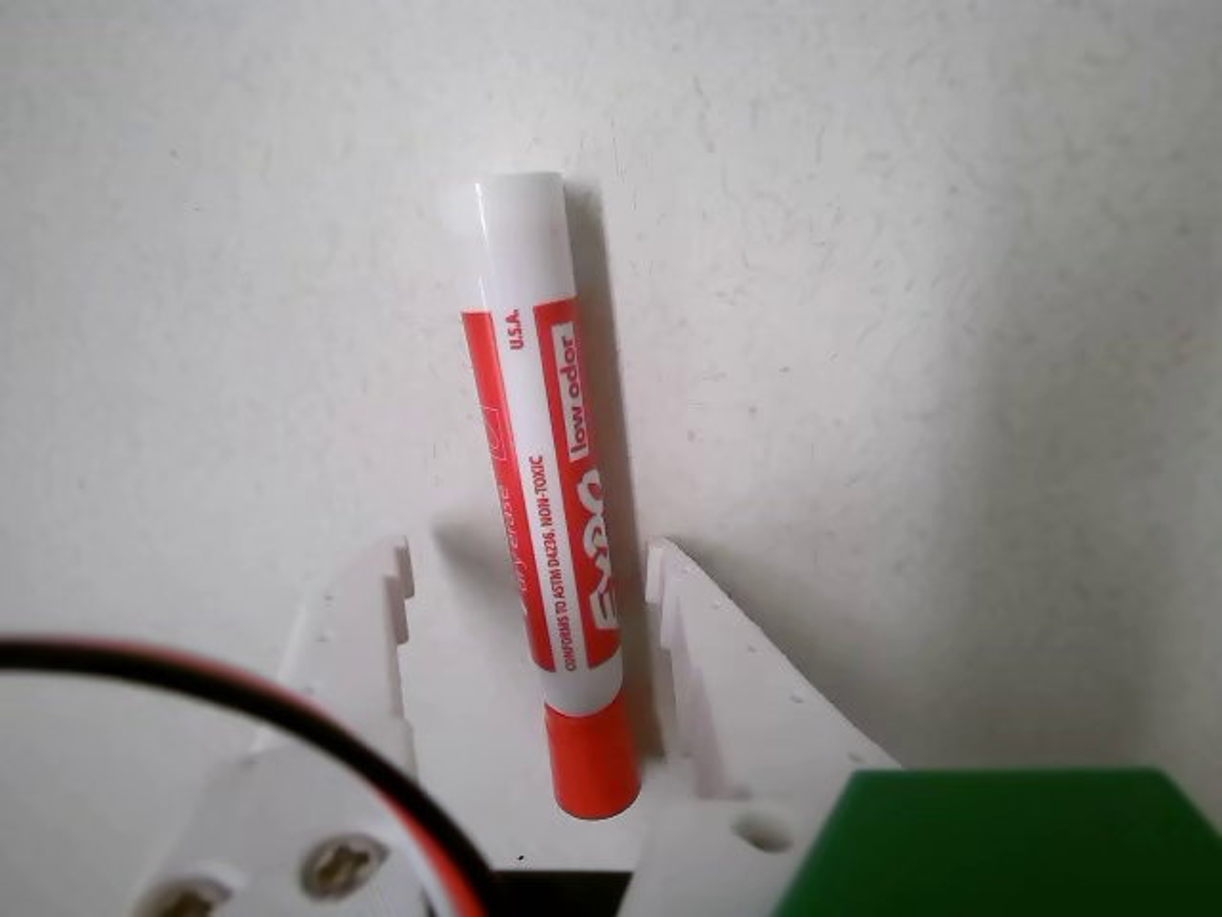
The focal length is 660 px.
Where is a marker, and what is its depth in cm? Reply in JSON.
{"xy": [524, 335], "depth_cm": 9.4}
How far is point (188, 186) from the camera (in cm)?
11.4
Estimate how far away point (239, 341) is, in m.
0.123
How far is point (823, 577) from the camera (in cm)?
11.9
